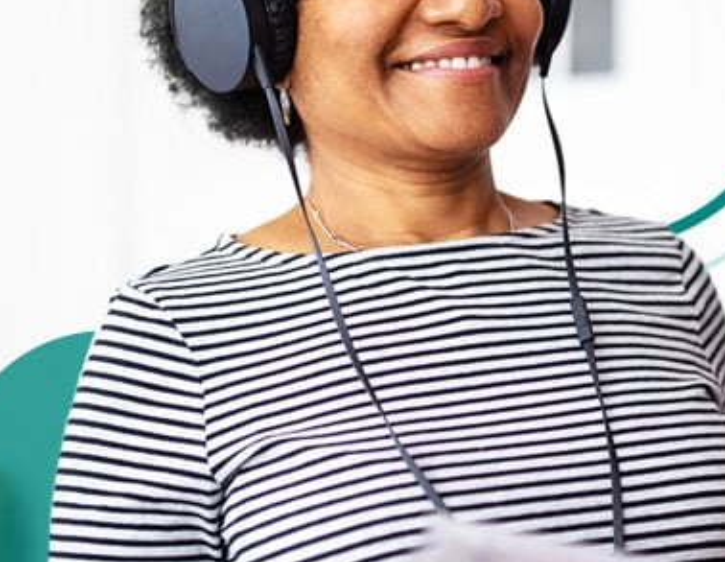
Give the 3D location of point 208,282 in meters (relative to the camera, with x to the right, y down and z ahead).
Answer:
(-0.10, 0.00, 0.96)

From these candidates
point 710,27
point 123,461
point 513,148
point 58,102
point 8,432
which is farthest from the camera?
point 58,102

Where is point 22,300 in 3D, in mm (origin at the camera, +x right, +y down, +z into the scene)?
(-581, 33, 2664)

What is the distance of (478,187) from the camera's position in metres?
1.03

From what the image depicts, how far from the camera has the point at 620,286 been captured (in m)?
1.00

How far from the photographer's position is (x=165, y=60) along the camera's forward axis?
3.87ft

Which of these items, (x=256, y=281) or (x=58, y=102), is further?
(x=58, y=102)

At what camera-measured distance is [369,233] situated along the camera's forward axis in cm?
102

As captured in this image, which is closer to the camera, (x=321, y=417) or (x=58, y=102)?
(x=321, y=417)

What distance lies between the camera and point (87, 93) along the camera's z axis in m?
2.56

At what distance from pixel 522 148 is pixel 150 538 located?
754 millimetres

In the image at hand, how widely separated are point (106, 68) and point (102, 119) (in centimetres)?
8

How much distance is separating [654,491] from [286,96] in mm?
415

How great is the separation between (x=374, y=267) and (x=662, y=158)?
78 cm

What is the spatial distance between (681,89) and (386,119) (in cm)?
97

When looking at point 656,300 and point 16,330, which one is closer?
point 656,300

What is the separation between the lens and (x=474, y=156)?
102 cm

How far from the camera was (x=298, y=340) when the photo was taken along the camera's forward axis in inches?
36.6

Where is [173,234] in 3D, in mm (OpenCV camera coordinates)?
(-255, -62, 2103)

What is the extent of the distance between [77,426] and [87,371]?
4 cm

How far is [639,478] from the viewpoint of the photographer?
0.90 meters

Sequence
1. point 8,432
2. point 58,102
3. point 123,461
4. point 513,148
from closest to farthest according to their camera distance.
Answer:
point 123,461 → point 8,432 → point 513,148 → point 58,102

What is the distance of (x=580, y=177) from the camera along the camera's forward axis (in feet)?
5.31
